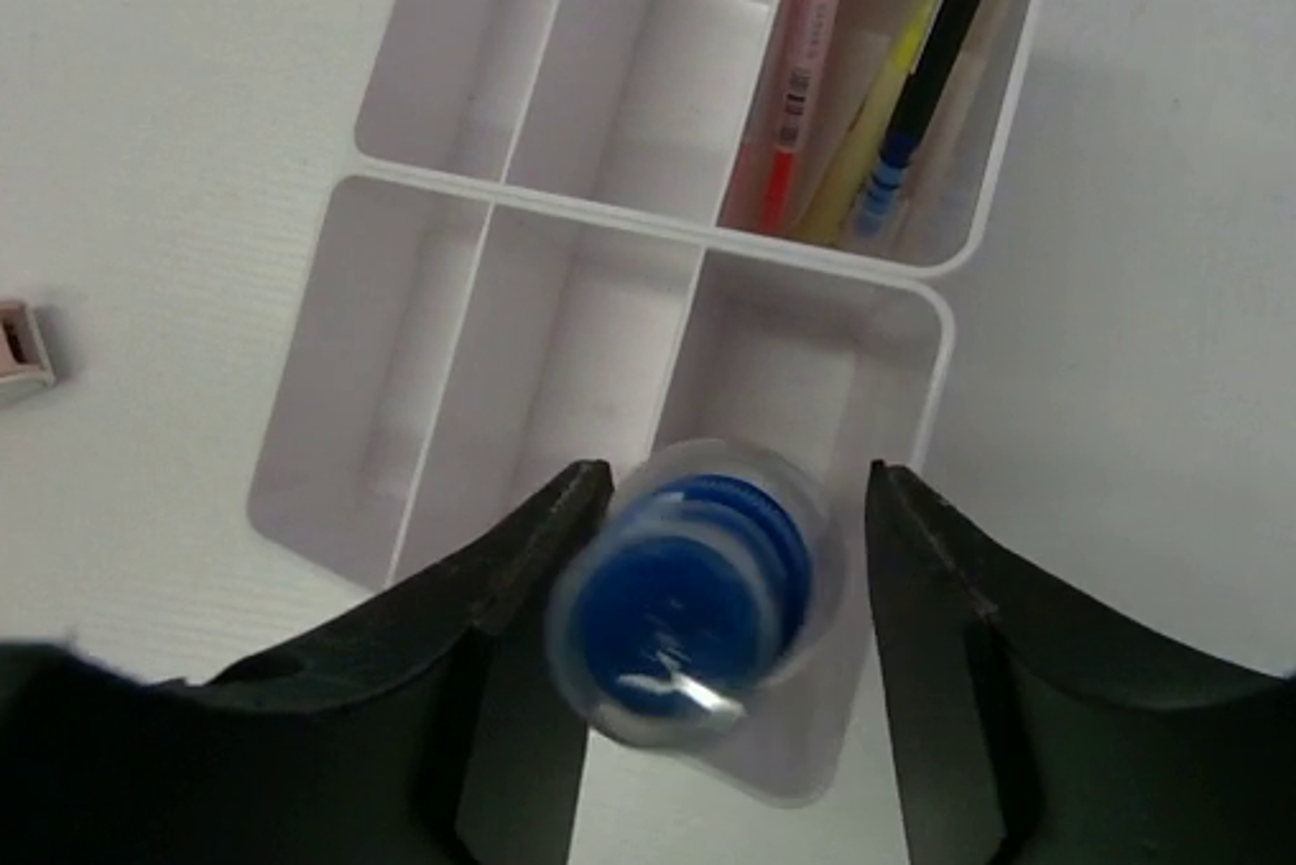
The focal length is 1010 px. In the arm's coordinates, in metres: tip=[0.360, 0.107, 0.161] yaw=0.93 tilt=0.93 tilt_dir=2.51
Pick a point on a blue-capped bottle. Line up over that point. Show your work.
Blue-capped bottle: pixel (705, 590)
Spot straight below the gripper: (734, 486)
Offset right in the picture ≈ -0.003 m
Offset up in the picture ≈ -0.008 m
Picture right, in the arm's axes = (cos(yaw), sin(yaw)) = (cos(0.93), sin(0.93)) = (0.598, 0.802)
Picture up, in the arm's axes = (-sin(yaw), cos(yaw)) = (-0.802, 0.598)
Move = offset right × picture right + offset up × picture up = -0.003 × (0.598, 0.802) + (-0.008) × (-0.802, 0.598) = (0.005, -0.007) m
New position = tip + move = (0.360, 0.107) + (0.005, -0.007) = (0.365, 0.100) m
Length of the move = √(0.005² + (-0.007)²) = 0.009 m
Lined up before moving (within 0.02 m)? 0.009 < 0.02, so yes
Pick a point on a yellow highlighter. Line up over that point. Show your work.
Yellow highlighter: pixel (863, 133)
Spot straight below the gripper: (734, 486)
Offset right in the picture ≈ 0.030 m
Offset up in the picture ≈ 0.085 m
Picture right, in the arm's axes = (cos(yaw), sin(yaw)) = (cos(0.93), sin(0.93)) = (0.598, 0.802)
Picture up, in the arm's axes = (-sin(yaw), cos(yaw)) = (-0.802, 0.598)
Move = offset right × picture right + offset up × picture up = 0.030 × (0.598, 0.802) + 0.085 × (-0.802, 0.598) = (-0.050, 0.075) m
New position = tip + move = (0.360, 0.107) + (-0.050, 0.075) = (0.310, 0.182) m
Length of the move = √((-0.050)² + 0.075²) = 0.090 m
Lined up before moving (within 0.02 m)? 0.090 ≥ 0.02, so no
